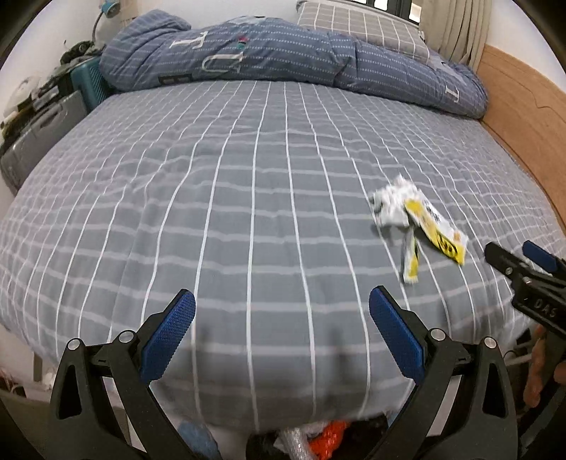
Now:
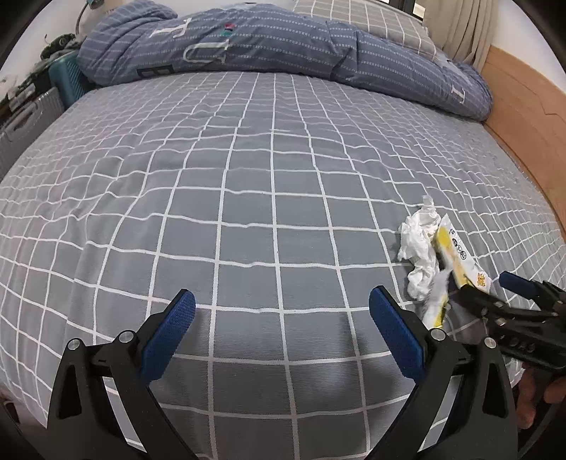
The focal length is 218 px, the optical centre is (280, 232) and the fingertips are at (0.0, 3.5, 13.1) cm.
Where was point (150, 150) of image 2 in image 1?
[191, 143]
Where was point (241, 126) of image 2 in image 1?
[261, 127]
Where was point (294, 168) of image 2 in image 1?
[303, 154]
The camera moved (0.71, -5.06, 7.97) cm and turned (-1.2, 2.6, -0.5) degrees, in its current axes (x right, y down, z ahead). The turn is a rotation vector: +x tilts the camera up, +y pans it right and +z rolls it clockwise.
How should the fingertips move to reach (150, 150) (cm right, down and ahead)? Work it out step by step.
Match in image 1: (191, 143)
Lens distortion: too large to triangulate
Depth by eye ≈ 23.5 cm
Right of the camera ≈ -17.2 cm
Down from the camera ≈ -10.8 cm
From the fingertips = (right, down, depth) − fingertips = (-17.2, -10.8, 23.5) − (0.0, 3.5, 13.1) = (-17.2, -14.3, 10.4) cm
Between the fingers? no
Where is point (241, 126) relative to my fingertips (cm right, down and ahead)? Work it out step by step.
Match in image 1: (261, 127)
Lens distortion: too large to triangulate
Depth by eye ≈ 28.8 cm
Right of the camera ≈ -5.8 cm
Down from the camera ≈ -15.5 cm
From the fingertips = (right, down, depth) − fingertips = (-5.8, -15.5, 28.8) − (0.0, 3.5, 13.1) = (-5.8, -19.0, 15.7) cm
Between the fingers? no
